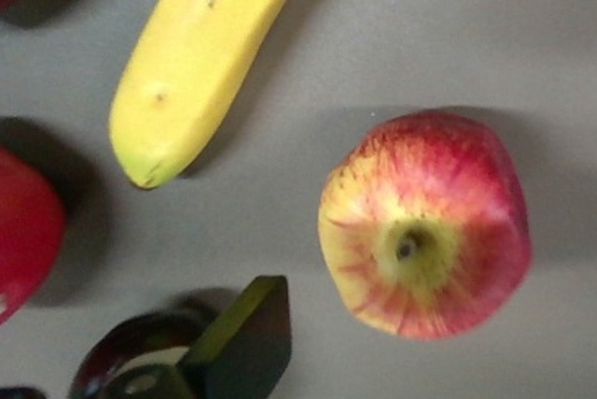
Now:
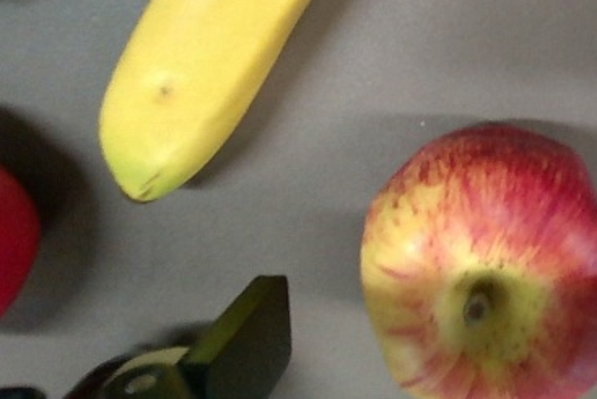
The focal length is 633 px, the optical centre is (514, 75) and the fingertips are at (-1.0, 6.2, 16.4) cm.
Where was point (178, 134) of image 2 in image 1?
[173, 131]
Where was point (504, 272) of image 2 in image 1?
[426, 220]
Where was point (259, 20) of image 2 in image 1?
[232, 38]
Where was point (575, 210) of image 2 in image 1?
[476, 170]
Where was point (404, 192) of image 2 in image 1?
[348, 164]
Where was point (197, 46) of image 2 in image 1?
[184, 61]
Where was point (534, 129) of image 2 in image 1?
[459, 113]
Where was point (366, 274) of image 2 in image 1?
[322, 227]
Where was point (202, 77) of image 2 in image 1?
[189, 85]
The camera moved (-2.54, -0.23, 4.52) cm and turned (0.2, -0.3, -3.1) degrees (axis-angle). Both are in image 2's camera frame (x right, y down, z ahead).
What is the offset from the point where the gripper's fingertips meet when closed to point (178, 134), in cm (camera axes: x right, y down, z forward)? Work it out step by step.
Same point in image 1: (173, 131)
Lens distortion: small
Without the rotation = (173, 131) rotated by (-0.2, 0.3, 3.1) degrees = (175, 115)
Disparity in y = 115 - 134 = -19 px
Pixels from centre = 115 - 75 = 40 px
Depth = (focal length · move down - pixels from centre · move ahead) / disparity = (633 · (-0.23) - 40 · 4.52) / (-19) = (-145.59 - 180.8) / (-19) = -326.39 / (-19) = 17.2 cm
Right of the camera = (x - centre x) · depth / focal length = (178 - 514) · 17.2 / 633 = -9.1 cm
Down from the camera = (y - centre y) · depth / focal length = (134 - 75) · 17.2 / 633 = 1.6 cm
Offset = (right, down, depth) - fingertips = (-9.1, 1.6, 17.2) - (-1.0, 6.2, 16.4) = (-8.1, -4.6, 0.8) cm
Is that point where the fingertips would close? no
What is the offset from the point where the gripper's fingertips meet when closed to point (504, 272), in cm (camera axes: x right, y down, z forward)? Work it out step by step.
Same point in image 1: (426, 220)
Lens distortion: small
Without the rotation = (426, 220) rotated by (-0.2, 0.3, 3.1) degrees = (422, 217)
Disparity in x = 422 - 504 = -82 px
Pixels from centre = 422 - 514 = -92 px
Depth = (focal length · move right - pixels from centre · move ahead) / disparity = (633 · (-2.54) - (-92) · 4.52) / (-82) = (-1607.82 - (-415.84)) / (-82) = -1191.98 / (-82) = 14.5 cm
Right of the camera = (x - centre x) · depth / focal length = (504 - 514) · 14.5 / 633 = -0.2 cm
Down from the camera = (y - centre y) · depth / focal length = (272 - 75) · 14.5 / 633 = 4.5 cm
Offset = (right, down, depth) - fingertips = (-0.2, 4.5, 14.5) - (-1.0, 6.2, 16.4) = (0.8, -1.7, -1.9) cm
Is that point where the fingertips would close? no
